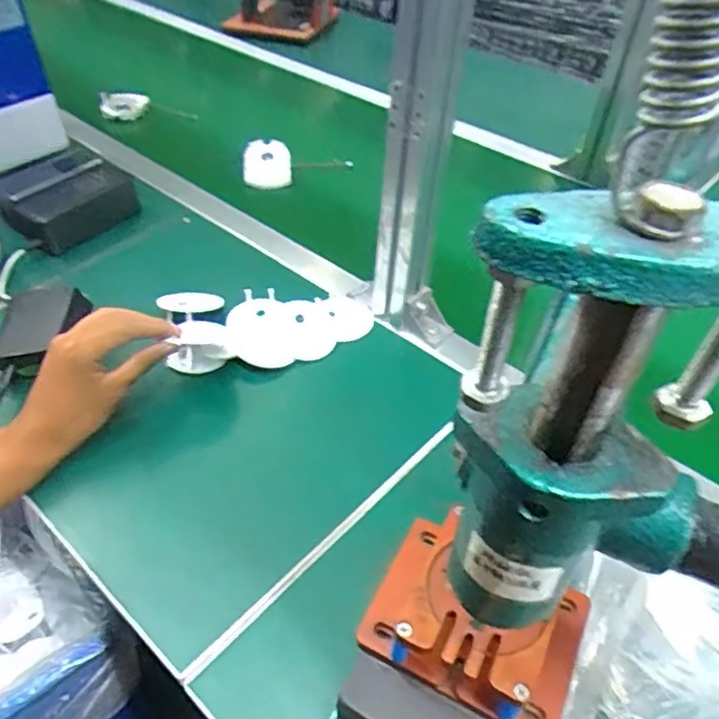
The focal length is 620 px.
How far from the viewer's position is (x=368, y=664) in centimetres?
33.9

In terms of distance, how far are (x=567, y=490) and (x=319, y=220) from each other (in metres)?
0.772

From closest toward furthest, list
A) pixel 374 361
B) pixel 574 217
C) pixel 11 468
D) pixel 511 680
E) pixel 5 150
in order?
pixel 574 217, pixel 511 680, pixel 11 468, pixel 374 361, pixel 5 150

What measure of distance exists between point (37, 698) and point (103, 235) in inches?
17.32

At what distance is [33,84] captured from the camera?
0.665 meters

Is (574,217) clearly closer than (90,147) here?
Yes

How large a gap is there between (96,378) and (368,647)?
28.9cm

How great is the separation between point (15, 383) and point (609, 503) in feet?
1.663

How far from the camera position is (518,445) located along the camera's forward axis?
0.188 m

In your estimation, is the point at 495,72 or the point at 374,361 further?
the point at 374,361

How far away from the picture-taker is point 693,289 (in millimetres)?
131

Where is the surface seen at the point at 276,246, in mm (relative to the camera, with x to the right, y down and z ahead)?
(-106, -144, 789)

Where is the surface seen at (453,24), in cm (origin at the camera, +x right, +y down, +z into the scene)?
(6.5, -23.2, 42.7)

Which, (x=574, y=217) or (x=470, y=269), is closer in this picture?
(x=574, y=217)

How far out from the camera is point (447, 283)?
0.740 meters

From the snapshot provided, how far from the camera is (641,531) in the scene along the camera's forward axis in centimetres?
21.0

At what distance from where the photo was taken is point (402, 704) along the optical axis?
1.083 feet

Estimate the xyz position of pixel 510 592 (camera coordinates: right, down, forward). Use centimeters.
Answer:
(5.4, 8.4, 22.1)

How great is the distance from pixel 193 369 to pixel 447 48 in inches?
12.88

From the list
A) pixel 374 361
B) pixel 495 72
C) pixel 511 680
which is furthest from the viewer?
pixel 374 361

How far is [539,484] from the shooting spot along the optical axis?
17.9 cm

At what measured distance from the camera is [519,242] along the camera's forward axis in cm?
13.5

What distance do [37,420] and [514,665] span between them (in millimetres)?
371
